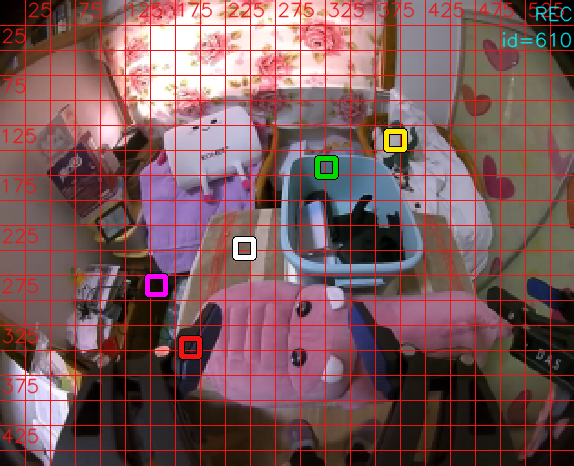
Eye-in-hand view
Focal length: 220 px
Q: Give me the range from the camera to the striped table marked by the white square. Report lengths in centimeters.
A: 56.0
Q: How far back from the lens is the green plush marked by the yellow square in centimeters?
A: 75.6
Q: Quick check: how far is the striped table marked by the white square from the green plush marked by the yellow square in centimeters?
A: 74.9
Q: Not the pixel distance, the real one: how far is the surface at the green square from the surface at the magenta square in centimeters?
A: 87.1
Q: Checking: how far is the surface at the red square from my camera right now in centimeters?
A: 7.9
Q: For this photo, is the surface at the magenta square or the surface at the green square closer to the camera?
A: surface at the green square
